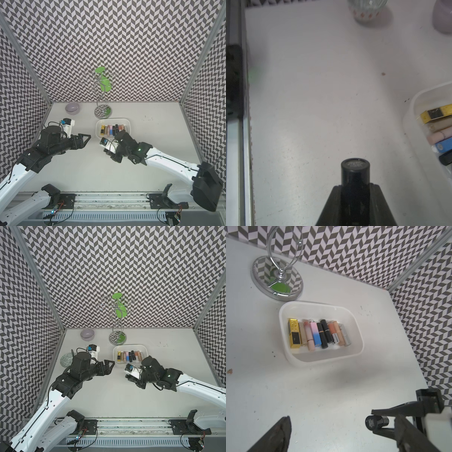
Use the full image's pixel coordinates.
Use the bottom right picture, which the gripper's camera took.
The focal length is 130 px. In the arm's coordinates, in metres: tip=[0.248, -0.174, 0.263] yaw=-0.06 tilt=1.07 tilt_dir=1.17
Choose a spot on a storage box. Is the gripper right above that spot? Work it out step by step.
Storage box: at (321, 361)
Where the gripper would land: (278, 420)
Gap right in the image ≈ 0.081 m
Gap up in the image ≈ 0.139 m
Image right, in the arm's axes = (cos(yaw), sin(yaw)) = (cos(-0.06), sin(-0.06)) = (0.998, -0.060)
Image up, in the arm's axes = (-sin(yaw), cos(yaw)) = (0.060, 0.998)
Move = gap right × image right + gap up × image up = 0.081 × (0.998, -0.060) + 0.139 × (0.060, 0.998) = (0.089, 0.134) m
New position = tip + move = (0.248, -0.174) + (0.089, 0.134) = (0.337, -0.040) m
Length of the move = √(0.089² + 0.134²) = 0.161 m
Lined up (within 0.02 m)? 0.161 ≥ 0.02, so no
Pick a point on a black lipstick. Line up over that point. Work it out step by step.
Black lipstick: at (376, 422)
Where the gripper would land: (278, 420)
Gap right in the image ≈ 0.114 m
Gap up in the image ≈ -0.002 m
Image right, in the arm's axes = (cos(yaw), sin(yaw)) = (cos(-0.06), sin(-0.06)) = (0.998, -0.060)
Image up, in the arm's axes = (-sin(yaw), cos(yaw)) = (0.060, 0.998)
Move = gap right × image right + gap up × image up = 0.114 × (0.998, -0.060) + (-0.002) × (0.060, 0.998) = (0.114, -0.009) m
New position = tip + move = (0.248, -0.174) + (0.114, -0.009) = (0.362, -0.183) m
Length of the move = √(0.114² + (-0.009)²) = 0.114 m
Lined up to begin with (within 0.02 m)? 0.114 ≥ 0.02, so no
